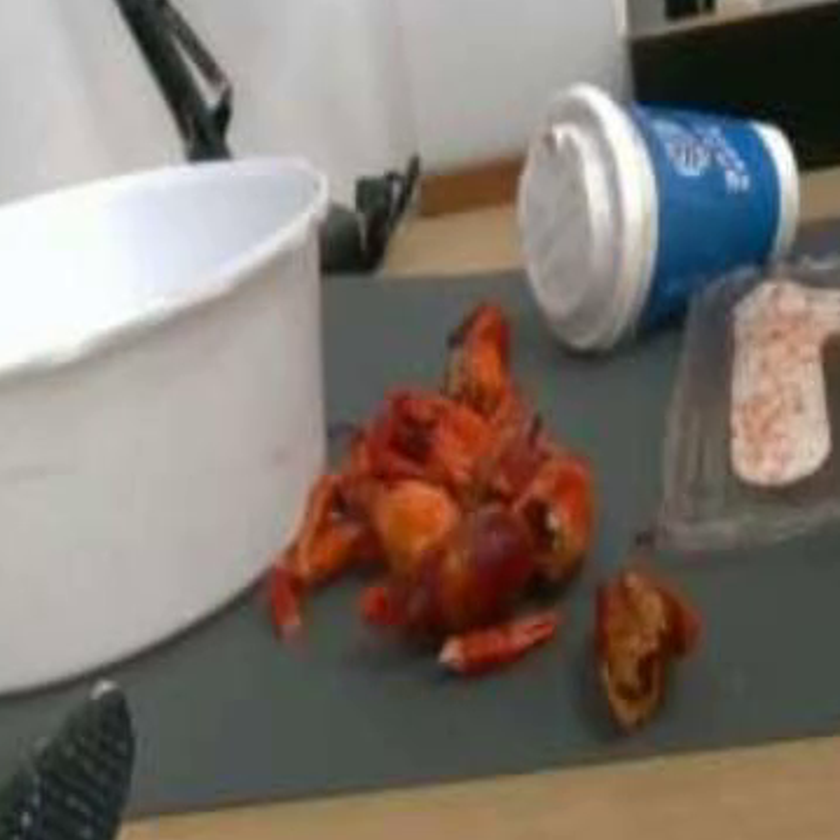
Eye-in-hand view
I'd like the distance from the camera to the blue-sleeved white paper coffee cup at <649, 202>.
48.4 cm
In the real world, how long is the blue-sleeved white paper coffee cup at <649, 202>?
11.9 cm
